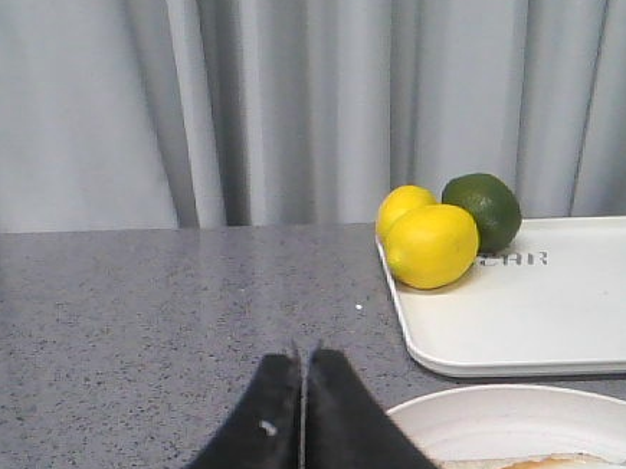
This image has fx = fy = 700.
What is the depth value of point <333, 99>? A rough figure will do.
73cm.

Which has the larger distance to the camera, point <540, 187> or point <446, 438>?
Point <540, 187>.

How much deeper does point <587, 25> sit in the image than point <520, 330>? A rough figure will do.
18cm.

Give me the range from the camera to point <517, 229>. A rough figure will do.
62cm.

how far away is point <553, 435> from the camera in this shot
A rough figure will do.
37cm.

